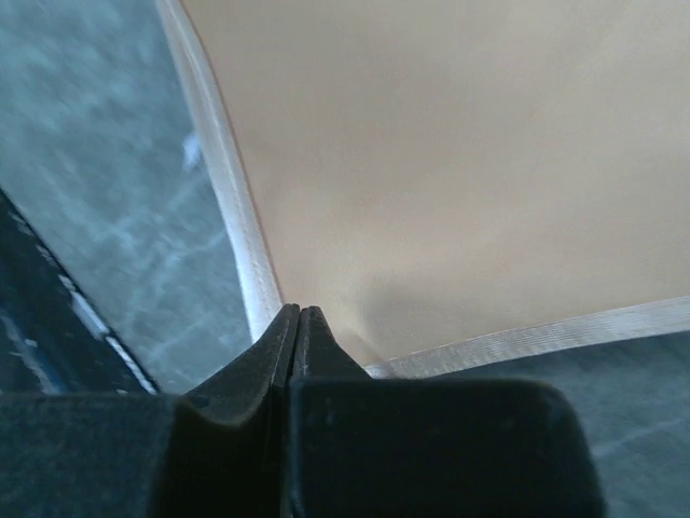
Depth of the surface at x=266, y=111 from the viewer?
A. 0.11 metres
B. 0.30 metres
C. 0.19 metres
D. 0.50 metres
C.

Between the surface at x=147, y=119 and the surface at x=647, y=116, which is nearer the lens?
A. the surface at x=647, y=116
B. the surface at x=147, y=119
A.

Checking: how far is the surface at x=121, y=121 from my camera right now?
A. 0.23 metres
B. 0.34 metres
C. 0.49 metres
A.

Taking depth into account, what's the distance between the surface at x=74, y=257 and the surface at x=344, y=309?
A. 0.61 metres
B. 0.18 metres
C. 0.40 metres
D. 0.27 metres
B.

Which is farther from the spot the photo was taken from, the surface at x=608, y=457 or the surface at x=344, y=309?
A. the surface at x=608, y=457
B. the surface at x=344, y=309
B.

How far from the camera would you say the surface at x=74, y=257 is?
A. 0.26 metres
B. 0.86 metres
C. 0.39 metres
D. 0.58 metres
A.

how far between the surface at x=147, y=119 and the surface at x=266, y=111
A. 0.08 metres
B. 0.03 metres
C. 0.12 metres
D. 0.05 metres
A.

